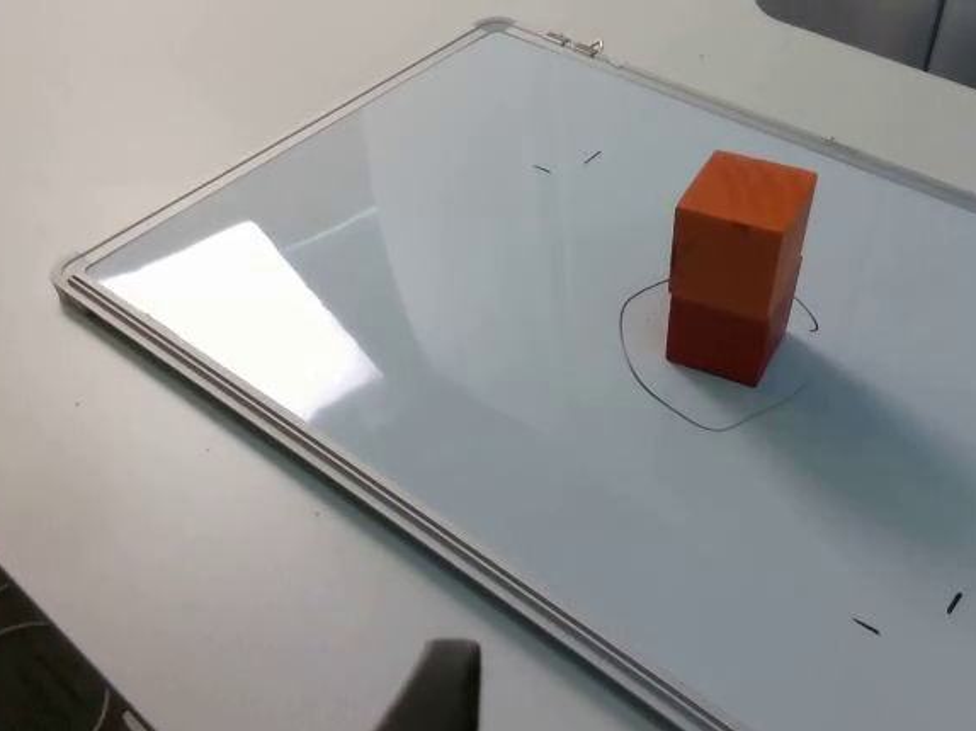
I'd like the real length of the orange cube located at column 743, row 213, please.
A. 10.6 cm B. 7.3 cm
A. 10.6 cm
